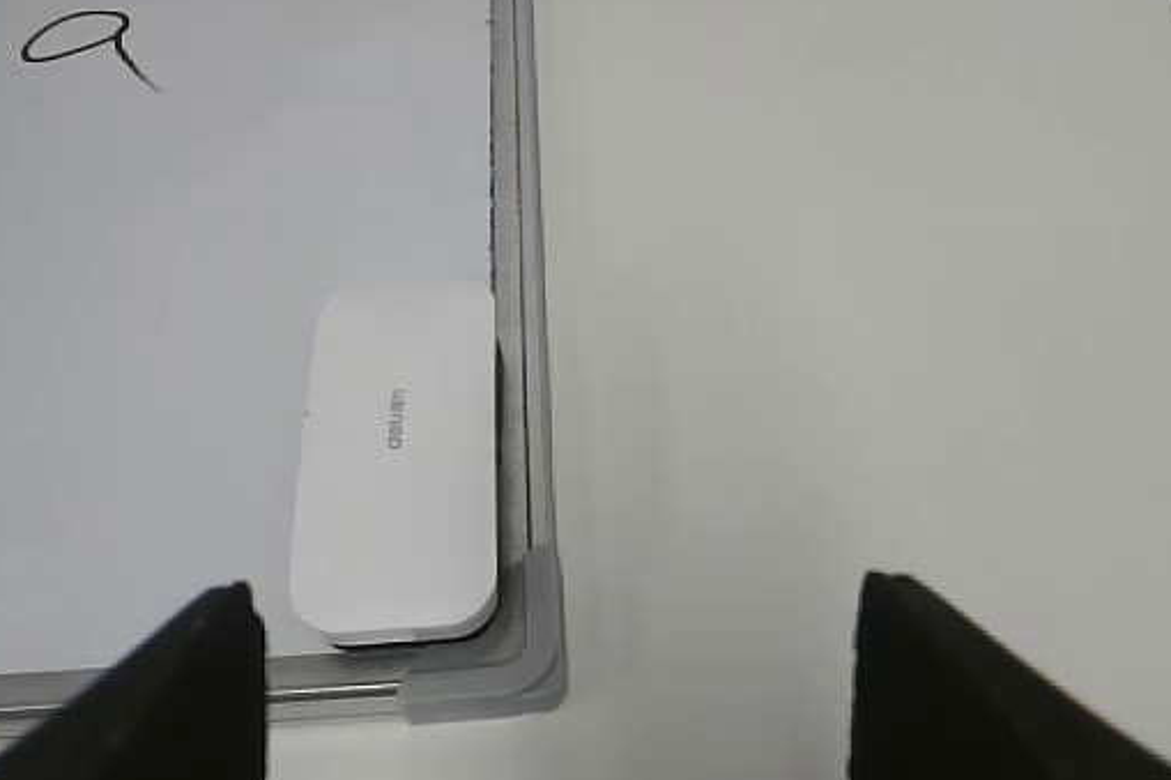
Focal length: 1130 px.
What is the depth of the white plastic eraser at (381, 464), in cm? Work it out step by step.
Actual span ≈ 6.1 cm
Endpoints: (302, 464), (495, 464)
Apparent span = 495 - 302 = 193 px
Distance = focal length · actual span / apparent span = 1130 · 6.1 / 193 = 35.7 cm
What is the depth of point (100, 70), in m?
0.513
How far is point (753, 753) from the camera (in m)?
0.325
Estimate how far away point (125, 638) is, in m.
0.352
